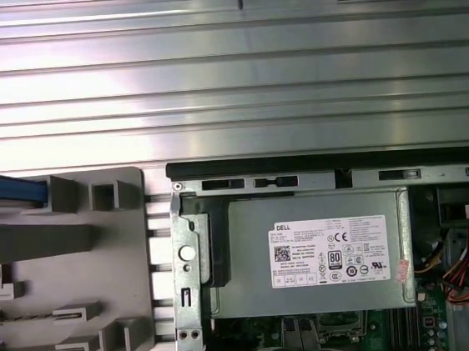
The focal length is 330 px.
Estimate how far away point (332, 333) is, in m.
0.345
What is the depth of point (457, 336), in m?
0.364
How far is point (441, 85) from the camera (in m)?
0.377
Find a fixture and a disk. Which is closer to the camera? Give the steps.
Fixture: at (92, 250), depth ~ 36.9 cm
Disk: at (17, 190), depth ~ 29.7 cm
Depths: 29.7 < 36.9
Closer: disk
